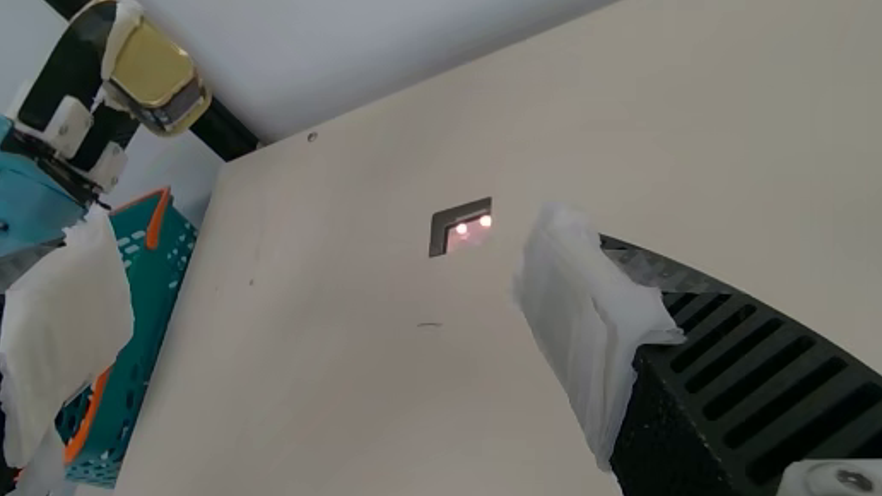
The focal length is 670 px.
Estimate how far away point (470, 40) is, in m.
0.76
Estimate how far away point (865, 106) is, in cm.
44.8
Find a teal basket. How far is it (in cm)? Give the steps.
Pixel: (146, 342)
Opposite edges: (86, 482), (162, 191)
Size in pixels = √((162 - 86)² + (482 - 191)²) = 301 px
True size ≈ 36.9 cm
Depth = focal length · true size / size in pixels = 670 · 36.9 / 301 = 82.1 cm
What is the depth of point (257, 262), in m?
0.76
